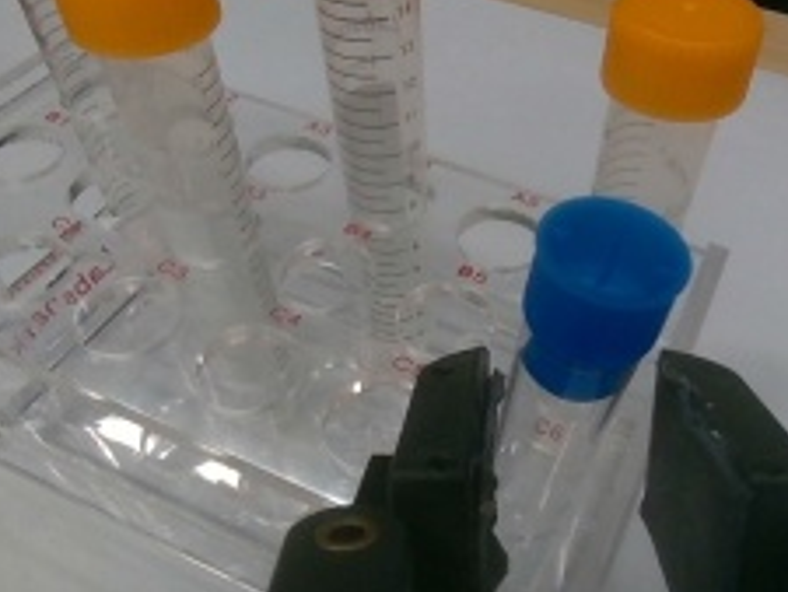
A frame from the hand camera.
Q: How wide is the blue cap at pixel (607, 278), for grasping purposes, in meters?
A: 0.012 meters
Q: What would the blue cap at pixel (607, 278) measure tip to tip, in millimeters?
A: 19 millimeters
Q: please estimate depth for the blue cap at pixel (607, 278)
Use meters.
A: 0.063 meters
